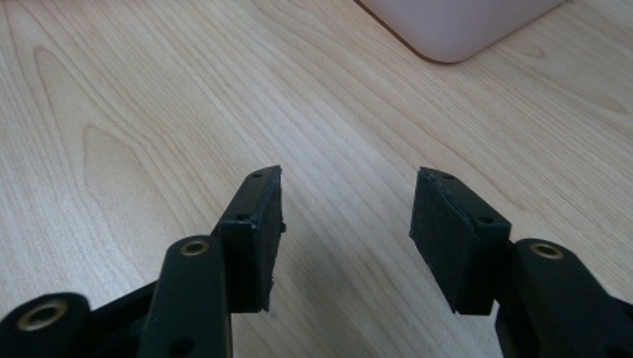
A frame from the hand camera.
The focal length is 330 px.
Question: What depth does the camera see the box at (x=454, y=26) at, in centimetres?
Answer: 15.8 centimetres

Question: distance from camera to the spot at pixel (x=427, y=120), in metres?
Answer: 0.160 metres

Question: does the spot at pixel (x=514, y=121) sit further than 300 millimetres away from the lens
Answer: no

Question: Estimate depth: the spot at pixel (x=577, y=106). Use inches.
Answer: 6.8 inches

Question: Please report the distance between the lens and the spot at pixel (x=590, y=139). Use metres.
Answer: 0.163 metres

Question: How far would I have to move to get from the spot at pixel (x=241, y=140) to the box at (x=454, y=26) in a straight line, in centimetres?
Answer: 11.7 centimetres

